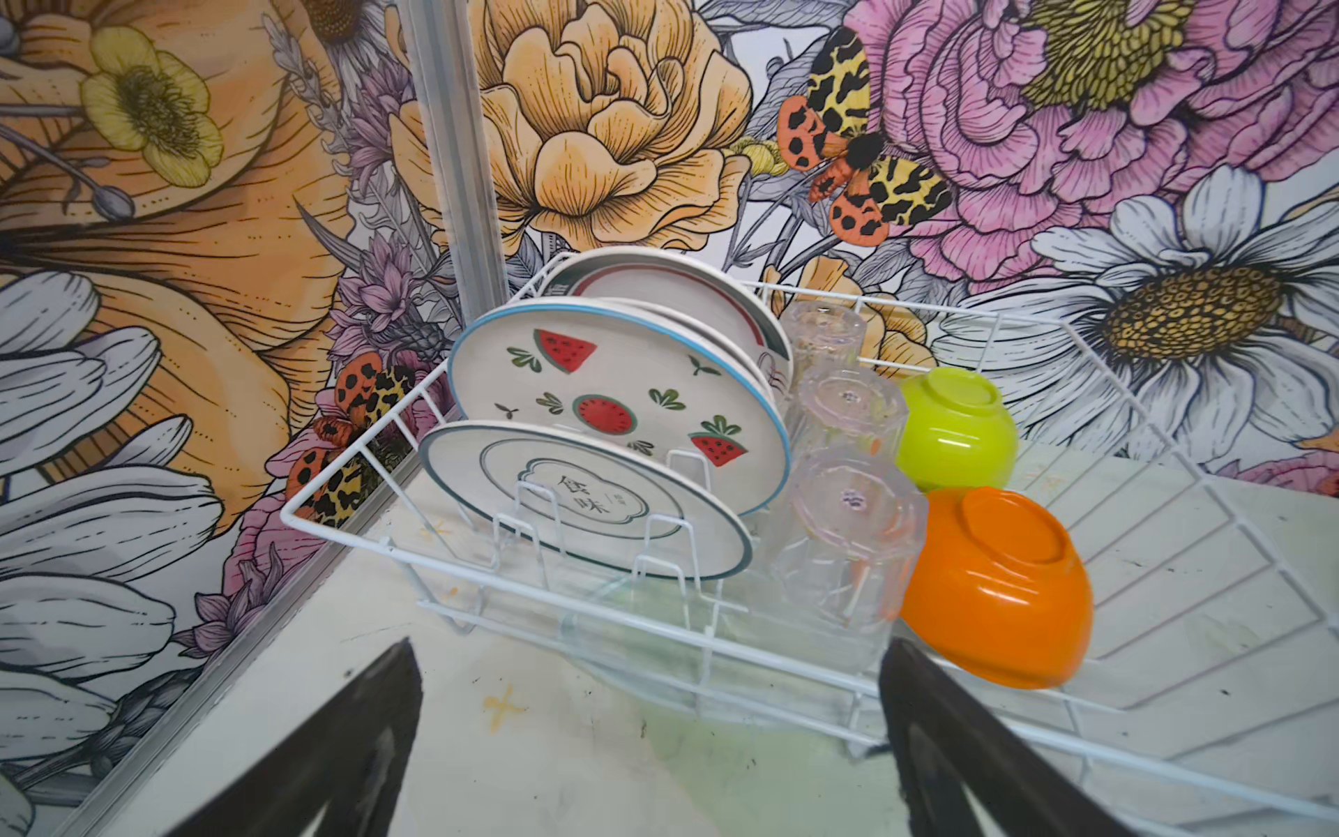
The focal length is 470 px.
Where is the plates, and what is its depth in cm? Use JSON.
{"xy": [579, 508], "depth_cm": 27.9}
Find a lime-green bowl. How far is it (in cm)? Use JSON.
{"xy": [956, 427], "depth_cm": 35.1}
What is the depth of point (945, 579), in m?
0.26
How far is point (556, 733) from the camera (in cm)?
24.6
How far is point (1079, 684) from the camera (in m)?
0.28
